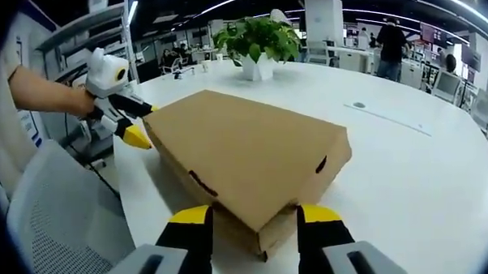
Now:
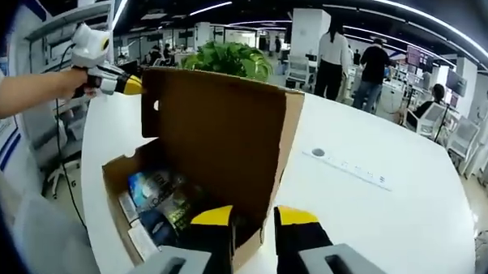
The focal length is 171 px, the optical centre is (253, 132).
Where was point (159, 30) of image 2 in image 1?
[172, 32]
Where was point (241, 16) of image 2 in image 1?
[254, 10]
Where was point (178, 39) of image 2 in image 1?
[192, 39]
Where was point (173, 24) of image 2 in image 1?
[185, 25]
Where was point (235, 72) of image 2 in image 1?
[268, 43]
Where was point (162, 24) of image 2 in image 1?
[174, 26]
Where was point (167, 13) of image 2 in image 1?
[178, 14]
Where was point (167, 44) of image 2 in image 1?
[182, 44]
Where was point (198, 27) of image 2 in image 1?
[211, 25]
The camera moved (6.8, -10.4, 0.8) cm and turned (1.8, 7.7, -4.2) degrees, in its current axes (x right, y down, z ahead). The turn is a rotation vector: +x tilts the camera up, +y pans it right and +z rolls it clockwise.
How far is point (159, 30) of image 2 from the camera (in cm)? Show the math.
In image 1: (172, 32)
Lens distortion: too large to triangulate
Depth ≈ 483.2 cm
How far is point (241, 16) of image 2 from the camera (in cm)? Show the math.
In image 1: (254, 10)
Lens distortion: too large to triangulate
Depth ≈ 524.9 cm
